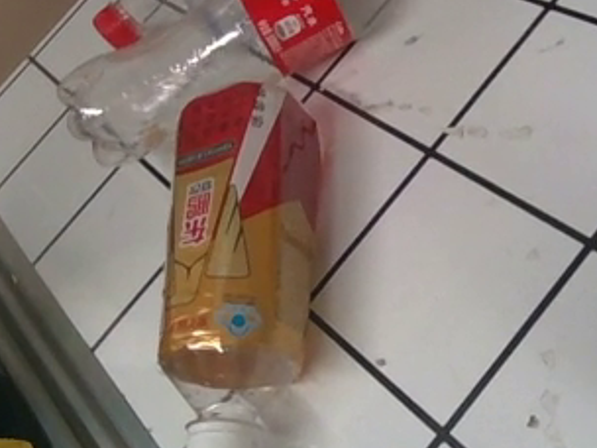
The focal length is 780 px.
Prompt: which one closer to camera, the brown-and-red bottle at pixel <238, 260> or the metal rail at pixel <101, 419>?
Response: The brown-and-red bottle, it seems.

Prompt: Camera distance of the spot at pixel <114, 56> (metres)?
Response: The spot at pixel <114, 56> sits about 0.470 m away.

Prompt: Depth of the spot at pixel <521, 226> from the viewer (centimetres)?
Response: Estimated at 34.0 cm.

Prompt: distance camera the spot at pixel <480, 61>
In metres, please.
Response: Roughly 0.396 m from the viewpoint.

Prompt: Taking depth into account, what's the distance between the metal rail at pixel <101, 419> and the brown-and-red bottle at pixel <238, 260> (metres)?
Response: approx 0.145 m

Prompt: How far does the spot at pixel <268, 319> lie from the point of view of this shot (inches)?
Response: Around 12.9 in.

